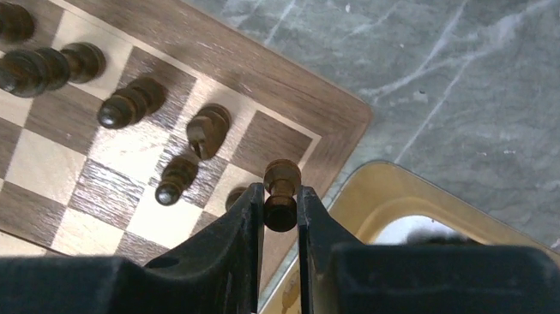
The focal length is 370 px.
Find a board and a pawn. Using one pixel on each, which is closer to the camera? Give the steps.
Board: at (41, 179), depth ≈ 18.1 cm
Pawn: at (135, 101), depth ≈ 14.5 cm
Comparison: 14.5 < 18.1
Answer: pawn
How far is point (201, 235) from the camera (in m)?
0.09
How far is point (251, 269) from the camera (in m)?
0.10
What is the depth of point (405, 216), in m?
0.16
